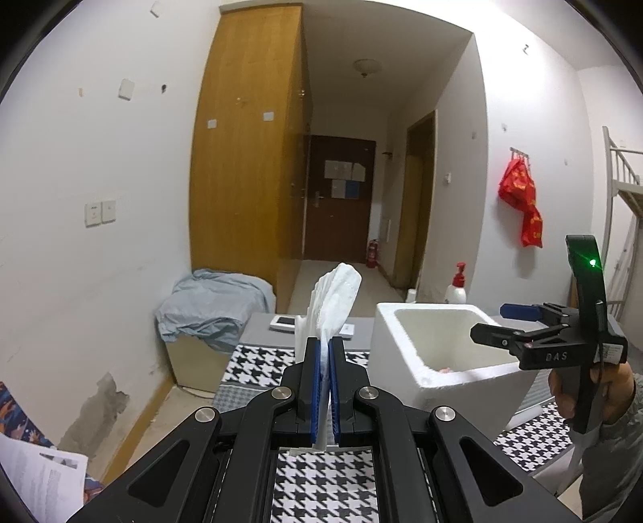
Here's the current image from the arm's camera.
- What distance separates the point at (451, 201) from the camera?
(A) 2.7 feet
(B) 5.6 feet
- (B) 5.6 feet
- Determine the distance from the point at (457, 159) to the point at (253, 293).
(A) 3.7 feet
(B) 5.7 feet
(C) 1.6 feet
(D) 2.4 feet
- (B) 5.7 feet
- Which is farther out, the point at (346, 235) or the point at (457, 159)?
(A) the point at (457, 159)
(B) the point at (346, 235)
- (B) the point at (346, 235)
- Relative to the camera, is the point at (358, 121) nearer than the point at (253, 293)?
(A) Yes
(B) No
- (B) No
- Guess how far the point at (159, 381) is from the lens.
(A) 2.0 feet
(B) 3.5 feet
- (B) 3.5 feet
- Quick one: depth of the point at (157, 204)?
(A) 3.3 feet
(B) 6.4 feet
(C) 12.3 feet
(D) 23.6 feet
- (A) 3.3 feet
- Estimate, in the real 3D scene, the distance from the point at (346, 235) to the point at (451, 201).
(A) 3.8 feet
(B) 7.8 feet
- (B) 7.8 feet
